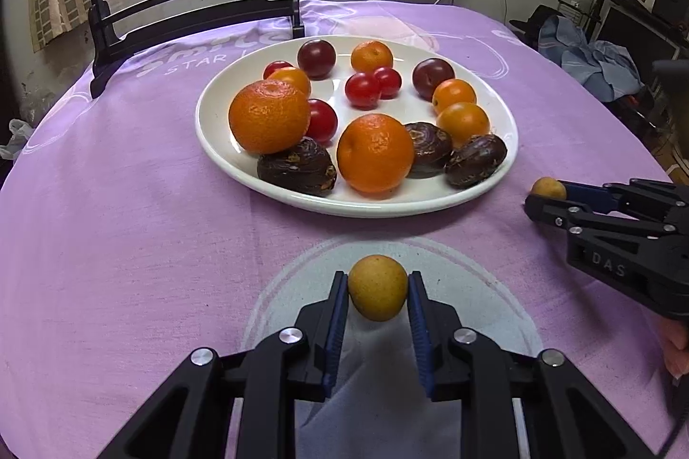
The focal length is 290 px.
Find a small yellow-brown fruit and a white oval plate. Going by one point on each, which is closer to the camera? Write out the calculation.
Small yellow-brown fruit: at (376, 277), depth ~ 11.2 cm
White oval plate: at (360, 206), depth ~ 13.6 cm
Compare the depths: 11.2 < 13.6
Answer: small yellow-brown fruit
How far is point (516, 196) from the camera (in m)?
0.202
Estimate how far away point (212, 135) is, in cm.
17.0
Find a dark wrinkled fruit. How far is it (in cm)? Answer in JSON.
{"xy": [305, 169], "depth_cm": 15.0}
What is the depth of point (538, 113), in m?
0.282
